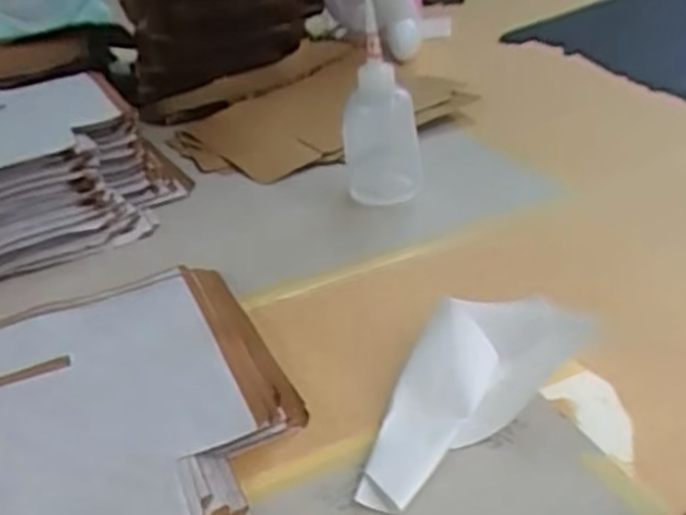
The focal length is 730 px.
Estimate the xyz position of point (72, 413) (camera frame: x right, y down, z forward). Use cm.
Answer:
(-15.6, 9.0, 42.5)

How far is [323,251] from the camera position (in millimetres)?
682

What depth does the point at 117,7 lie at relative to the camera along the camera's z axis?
3.012 feet

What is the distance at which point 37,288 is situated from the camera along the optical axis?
60.1cm

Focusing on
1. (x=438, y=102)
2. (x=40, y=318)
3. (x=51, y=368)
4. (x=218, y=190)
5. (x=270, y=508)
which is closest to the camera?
(x=270, y=508)

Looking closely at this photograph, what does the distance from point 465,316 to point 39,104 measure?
0.47 meters

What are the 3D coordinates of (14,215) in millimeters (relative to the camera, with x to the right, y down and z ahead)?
(-259, -33, 585)

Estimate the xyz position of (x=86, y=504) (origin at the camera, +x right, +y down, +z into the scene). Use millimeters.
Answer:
(-126, 121, 360)

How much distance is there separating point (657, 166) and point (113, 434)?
1.675ft

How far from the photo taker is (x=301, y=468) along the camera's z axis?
391 mm

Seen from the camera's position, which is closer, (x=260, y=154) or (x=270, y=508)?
(x=270, y=508)

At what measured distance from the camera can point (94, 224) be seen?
61.0 centimetres

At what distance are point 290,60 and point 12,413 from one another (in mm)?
556

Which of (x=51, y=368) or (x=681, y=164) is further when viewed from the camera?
(x=681, y=164)

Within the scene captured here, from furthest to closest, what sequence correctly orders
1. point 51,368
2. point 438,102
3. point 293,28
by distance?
1. point 293,28
2. point 438,102
3. point 51,368

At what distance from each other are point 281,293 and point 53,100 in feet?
1.09

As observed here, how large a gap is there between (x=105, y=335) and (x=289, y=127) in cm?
56.0

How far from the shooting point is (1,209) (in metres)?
0.58

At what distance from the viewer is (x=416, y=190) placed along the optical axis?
644 millimetres

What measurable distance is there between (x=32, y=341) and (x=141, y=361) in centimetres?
8.3

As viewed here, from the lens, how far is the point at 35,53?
859 mm

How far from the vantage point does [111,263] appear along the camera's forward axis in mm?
616

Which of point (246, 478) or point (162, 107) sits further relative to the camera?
point (162, 107)
